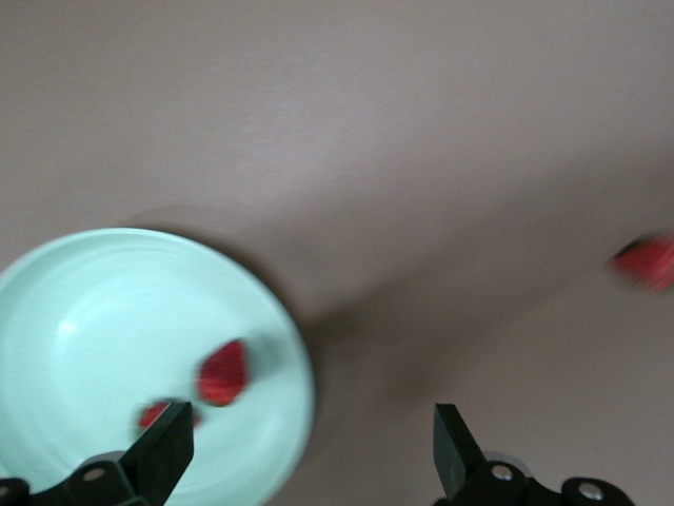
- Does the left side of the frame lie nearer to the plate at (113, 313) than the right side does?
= yes
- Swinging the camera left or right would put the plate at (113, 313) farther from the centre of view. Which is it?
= right
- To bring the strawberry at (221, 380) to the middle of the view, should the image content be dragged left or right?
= right
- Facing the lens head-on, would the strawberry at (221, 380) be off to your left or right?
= right
